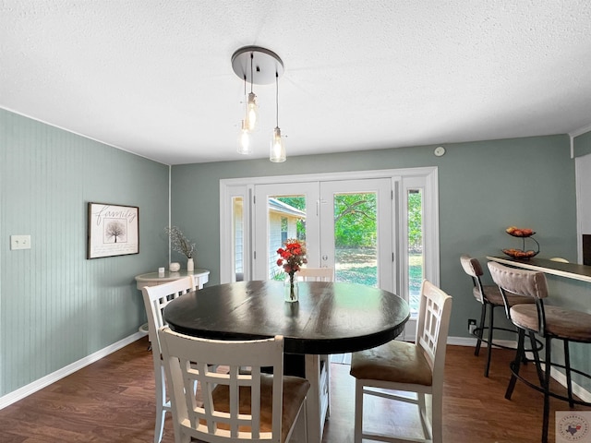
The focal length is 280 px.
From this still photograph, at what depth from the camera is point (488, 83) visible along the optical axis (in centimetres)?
177

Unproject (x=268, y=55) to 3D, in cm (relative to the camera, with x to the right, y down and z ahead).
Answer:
(-14, -85, 144)

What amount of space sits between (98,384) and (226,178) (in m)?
2.49

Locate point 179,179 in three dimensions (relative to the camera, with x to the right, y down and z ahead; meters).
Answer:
(-1.60, -0.58, 3.86)

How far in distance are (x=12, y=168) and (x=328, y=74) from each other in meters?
2.47

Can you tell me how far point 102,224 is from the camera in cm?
287

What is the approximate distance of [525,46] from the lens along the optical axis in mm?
1405

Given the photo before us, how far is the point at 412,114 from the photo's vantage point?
230 centimetres

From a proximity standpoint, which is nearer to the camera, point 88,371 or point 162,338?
point 162,338

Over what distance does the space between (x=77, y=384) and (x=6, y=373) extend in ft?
1.56

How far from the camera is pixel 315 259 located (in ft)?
11.2

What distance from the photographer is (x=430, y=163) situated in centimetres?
313

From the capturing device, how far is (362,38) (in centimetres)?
136

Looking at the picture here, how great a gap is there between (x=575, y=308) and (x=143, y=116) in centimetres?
358

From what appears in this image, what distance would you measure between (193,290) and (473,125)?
9.20 ft

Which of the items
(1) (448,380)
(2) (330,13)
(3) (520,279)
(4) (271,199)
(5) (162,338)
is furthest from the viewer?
(4) (271,199)

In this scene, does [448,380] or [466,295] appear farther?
[466,295]

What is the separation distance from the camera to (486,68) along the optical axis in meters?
1.61

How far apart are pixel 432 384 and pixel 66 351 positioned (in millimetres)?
3000

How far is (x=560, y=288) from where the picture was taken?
216 cm

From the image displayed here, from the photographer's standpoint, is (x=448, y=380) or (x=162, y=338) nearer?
(x=162, y=338)

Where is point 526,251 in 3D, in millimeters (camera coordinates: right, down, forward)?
(2339, 303, 2828)

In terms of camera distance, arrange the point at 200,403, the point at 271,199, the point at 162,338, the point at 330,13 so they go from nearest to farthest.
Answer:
the point at 162,338, the point at 330,13, the point at 200,403, the point at 271,199
